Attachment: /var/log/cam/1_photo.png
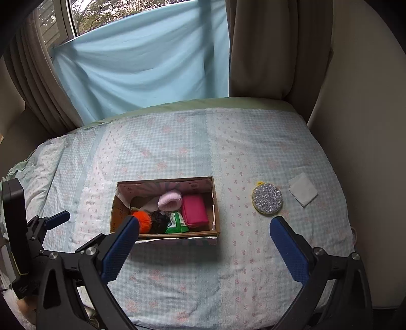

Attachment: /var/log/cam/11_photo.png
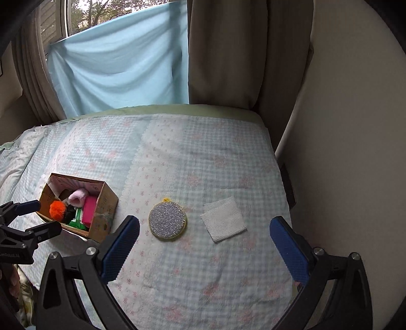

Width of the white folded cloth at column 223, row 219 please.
10.5 centimetres

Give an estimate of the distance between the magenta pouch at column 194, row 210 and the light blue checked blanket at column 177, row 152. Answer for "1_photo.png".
27.5 centimetres

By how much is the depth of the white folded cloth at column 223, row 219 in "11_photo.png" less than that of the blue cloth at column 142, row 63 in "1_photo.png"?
34.3 centimetres

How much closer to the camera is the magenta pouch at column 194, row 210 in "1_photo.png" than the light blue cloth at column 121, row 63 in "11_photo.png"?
27.1 centimetres

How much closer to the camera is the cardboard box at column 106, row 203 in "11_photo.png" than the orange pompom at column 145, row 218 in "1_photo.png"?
5.8 centimetres

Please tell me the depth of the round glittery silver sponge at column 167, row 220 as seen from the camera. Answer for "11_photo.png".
39.6 centimetres

